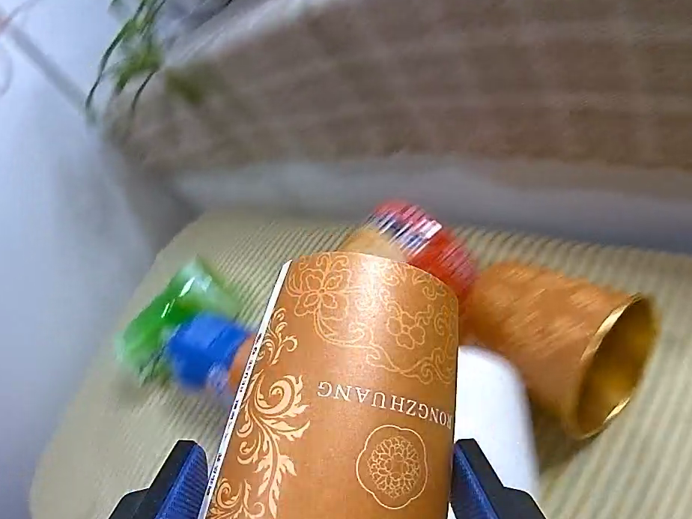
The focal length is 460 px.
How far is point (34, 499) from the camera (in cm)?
46.0
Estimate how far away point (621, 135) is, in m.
0.19
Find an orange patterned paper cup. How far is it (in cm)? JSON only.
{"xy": [336, 460], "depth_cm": 9.4}
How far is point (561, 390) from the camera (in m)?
0.17
